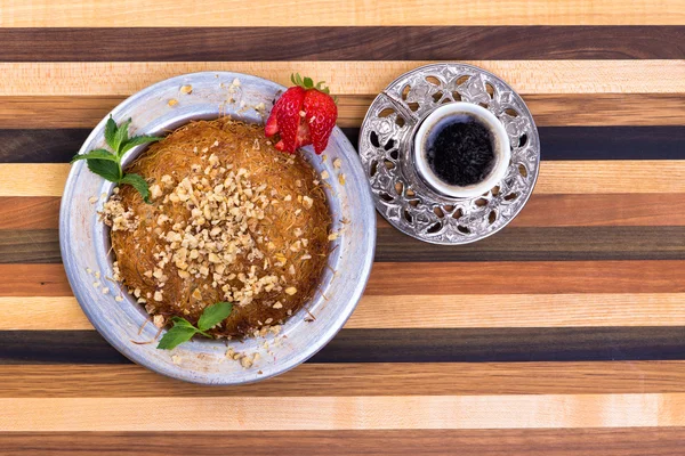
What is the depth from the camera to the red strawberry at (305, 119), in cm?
59.9
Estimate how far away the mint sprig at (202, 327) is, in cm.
59.8
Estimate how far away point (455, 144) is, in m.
0.626
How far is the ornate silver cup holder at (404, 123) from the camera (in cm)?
66.6
